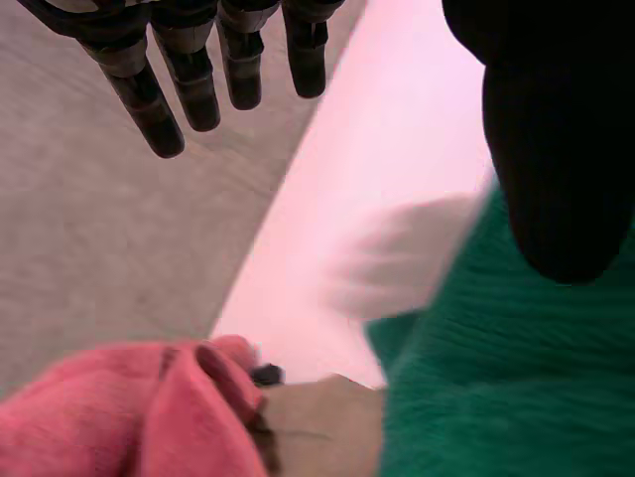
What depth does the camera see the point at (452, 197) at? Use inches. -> Depth: 8.9 in.
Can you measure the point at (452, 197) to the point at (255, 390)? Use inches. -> It comes to 6.3 in.
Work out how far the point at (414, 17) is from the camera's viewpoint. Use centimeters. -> It's about 41.4 cm away.
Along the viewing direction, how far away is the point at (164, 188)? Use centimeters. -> Maybe 50.7 cm.
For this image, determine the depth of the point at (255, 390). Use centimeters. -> I'd say 22.4 cm.
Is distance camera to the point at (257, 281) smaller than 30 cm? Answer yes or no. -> No
